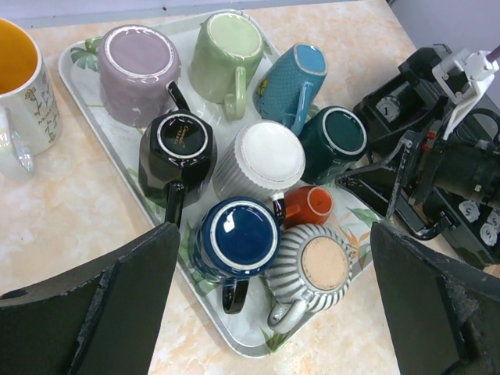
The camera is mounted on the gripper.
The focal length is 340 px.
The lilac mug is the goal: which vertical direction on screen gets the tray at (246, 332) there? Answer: up
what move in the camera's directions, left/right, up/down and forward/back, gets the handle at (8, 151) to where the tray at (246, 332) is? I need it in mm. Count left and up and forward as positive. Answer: [-191, -199, 111]
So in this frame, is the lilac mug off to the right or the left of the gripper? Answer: left
